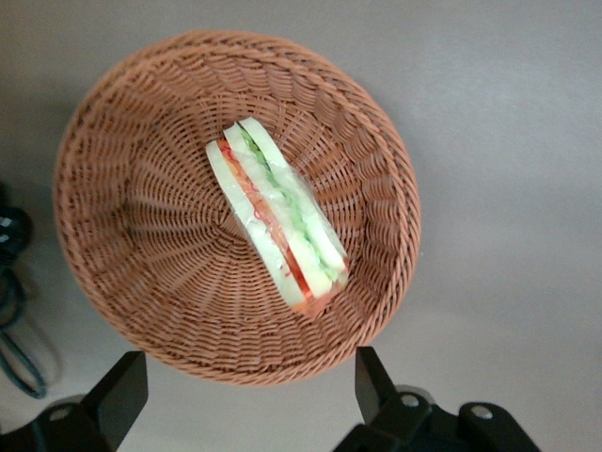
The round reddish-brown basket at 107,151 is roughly 288 millimeters across.
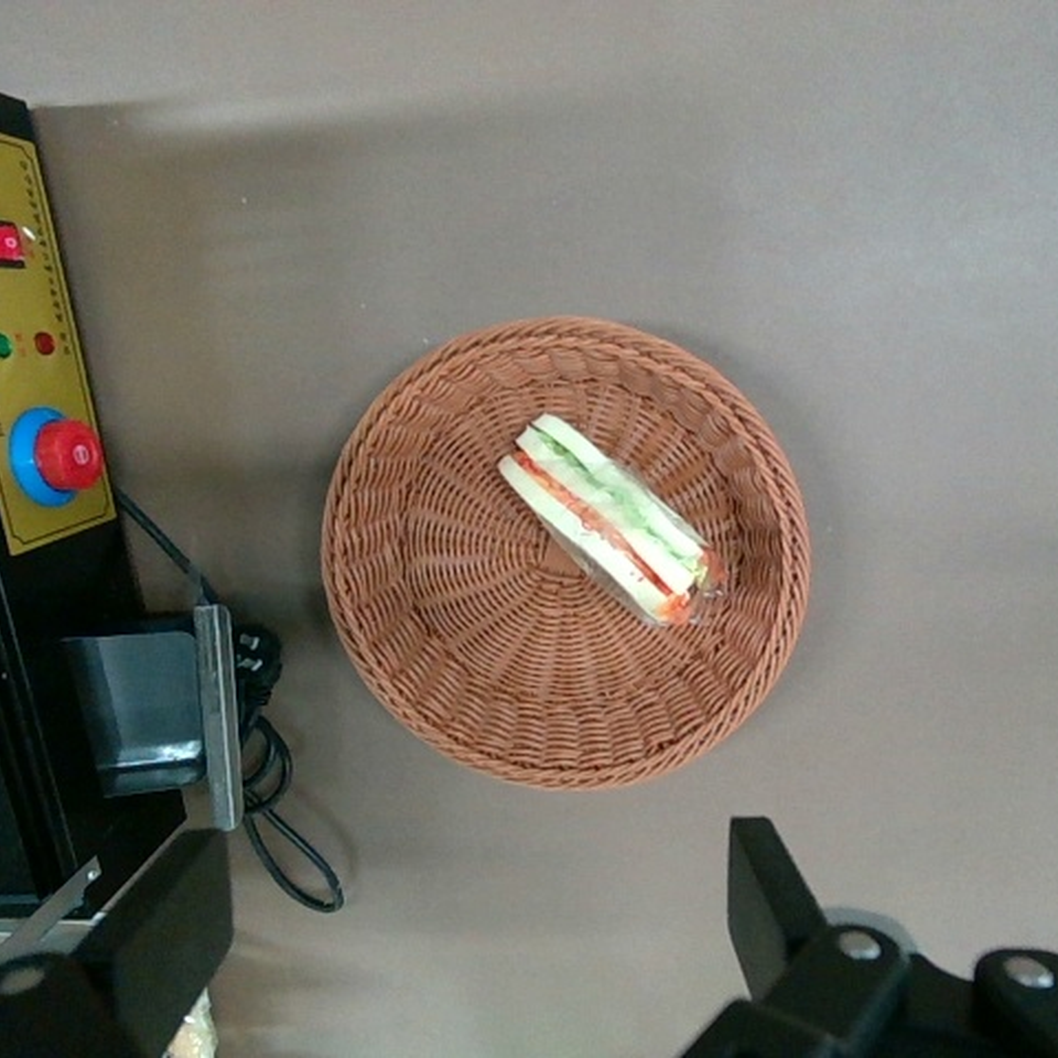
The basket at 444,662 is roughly 294 millimeters across.
